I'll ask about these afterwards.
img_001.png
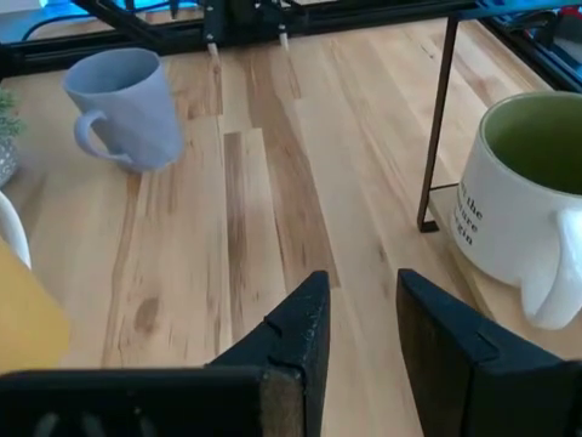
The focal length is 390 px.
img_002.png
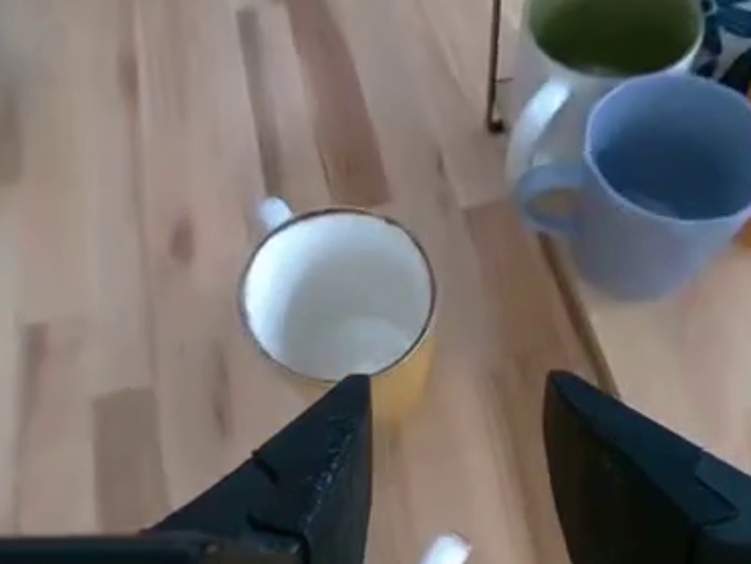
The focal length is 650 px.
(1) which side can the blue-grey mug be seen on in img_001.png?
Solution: Left.
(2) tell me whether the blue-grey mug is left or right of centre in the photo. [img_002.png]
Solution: Right.
